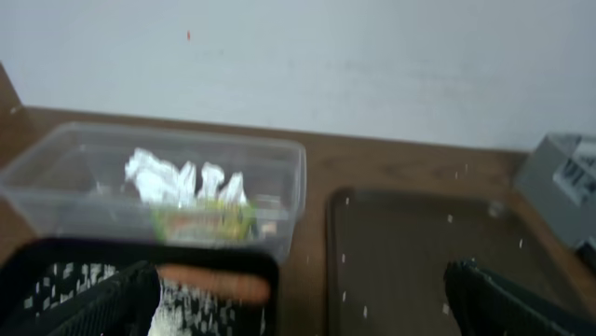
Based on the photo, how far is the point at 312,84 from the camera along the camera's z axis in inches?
21.99

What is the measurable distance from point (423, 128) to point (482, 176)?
0.142 metres

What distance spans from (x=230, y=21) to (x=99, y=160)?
0.966ft

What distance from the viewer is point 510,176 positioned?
0.565 metres

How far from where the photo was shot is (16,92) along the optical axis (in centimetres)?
58.6

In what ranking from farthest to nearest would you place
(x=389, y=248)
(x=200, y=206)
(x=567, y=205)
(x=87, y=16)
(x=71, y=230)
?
(x=87, y=16) > (x=567, y=205) > (x=389, y=248) > (x=71, y=230) > (x=200, y=206)

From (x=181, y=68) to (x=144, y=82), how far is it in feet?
0.263

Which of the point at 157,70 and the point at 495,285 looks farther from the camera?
the point at 157,70

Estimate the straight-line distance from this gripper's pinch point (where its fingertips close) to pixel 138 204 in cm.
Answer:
25.1

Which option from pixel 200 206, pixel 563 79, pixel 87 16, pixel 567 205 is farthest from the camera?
pixel 563 79

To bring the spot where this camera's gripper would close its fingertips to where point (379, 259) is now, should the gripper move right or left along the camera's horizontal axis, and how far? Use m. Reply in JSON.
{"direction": "right", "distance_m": 0.103}

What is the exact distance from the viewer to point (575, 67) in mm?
525

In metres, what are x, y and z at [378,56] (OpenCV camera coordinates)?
(0.136, -0.194, 0.523)

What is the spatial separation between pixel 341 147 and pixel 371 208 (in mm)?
166

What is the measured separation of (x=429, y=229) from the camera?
17.20 inches

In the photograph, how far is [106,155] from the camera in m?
0.419

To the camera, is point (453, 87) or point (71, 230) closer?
point (71, 230)

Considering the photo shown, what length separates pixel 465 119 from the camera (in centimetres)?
59.3

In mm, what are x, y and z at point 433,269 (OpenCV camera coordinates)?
(170, 128, 383)

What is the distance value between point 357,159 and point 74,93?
0.560 metres

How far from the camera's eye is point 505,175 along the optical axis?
0.566 m

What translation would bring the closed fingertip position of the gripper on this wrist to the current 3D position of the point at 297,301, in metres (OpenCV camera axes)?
(-0.002, 0.113, 0.241)

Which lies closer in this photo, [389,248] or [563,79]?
[389,248]

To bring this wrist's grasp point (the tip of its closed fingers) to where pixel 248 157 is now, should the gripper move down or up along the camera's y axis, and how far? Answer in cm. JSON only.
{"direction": "up", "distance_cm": 4.9}

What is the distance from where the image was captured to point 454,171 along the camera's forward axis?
1.842ft

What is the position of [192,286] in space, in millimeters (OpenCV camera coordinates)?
(-117, 126, 325)

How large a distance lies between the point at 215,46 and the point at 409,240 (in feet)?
1.451
